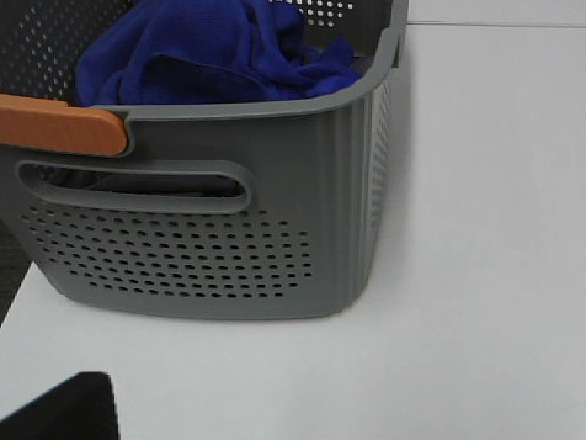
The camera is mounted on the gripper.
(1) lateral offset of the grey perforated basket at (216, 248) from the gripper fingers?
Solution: 8.1 cm left
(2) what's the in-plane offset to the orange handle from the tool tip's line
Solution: 14.0 cm left, 2.9 cm up
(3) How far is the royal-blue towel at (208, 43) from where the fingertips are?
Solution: Approx. 43.2 cm
